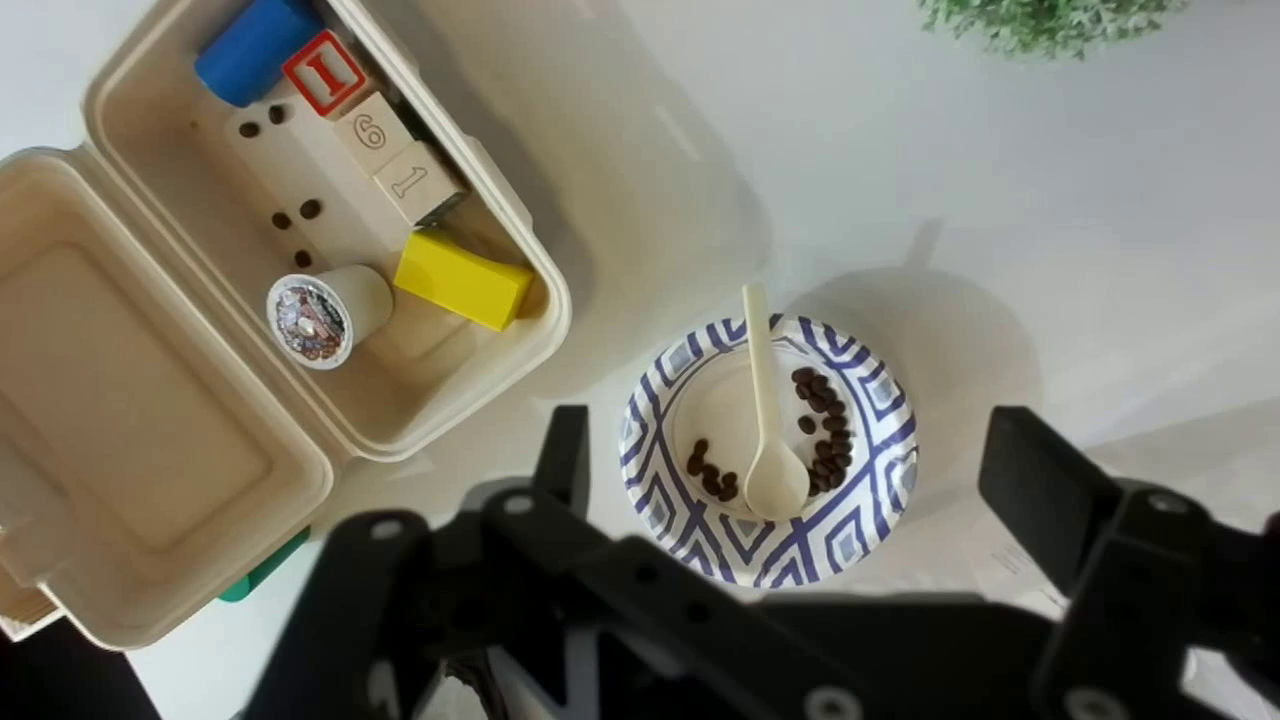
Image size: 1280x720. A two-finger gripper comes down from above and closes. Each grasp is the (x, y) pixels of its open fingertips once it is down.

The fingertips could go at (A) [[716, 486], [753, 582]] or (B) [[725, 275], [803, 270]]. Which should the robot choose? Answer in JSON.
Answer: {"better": "A", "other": "off_balance"}

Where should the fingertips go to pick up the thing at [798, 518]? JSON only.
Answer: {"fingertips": [[739, 434], [811, 430]]}

